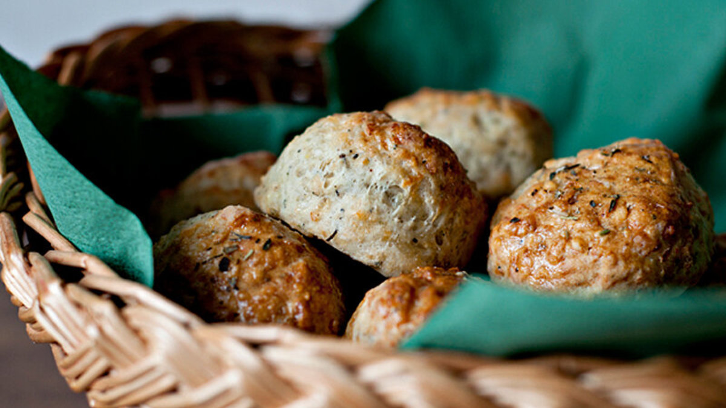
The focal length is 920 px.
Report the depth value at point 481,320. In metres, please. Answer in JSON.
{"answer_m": 0.197}
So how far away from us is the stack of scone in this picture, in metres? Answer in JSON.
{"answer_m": 0.260}
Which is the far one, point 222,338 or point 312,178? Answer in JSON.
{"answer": "point 312,178"}
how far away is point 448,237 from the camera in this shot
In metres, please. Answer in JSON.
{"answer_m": 0.265}
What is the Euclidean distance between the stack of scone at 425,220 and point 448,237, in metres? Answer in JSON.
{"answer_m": 0.010}
